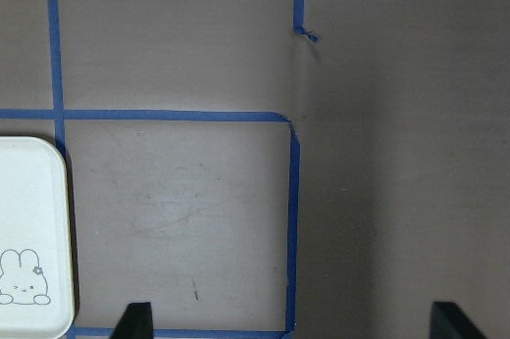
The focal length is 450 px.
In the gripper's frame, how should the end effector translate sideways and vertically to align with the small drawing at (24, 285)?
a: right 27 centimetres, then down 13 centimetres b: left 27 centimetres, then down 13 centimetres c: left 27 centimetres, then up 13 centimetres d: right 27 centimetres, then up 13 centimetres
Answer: b
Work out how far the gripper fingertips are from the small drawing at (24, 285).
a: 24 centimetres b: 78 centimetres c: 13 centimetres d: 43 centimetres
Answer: d
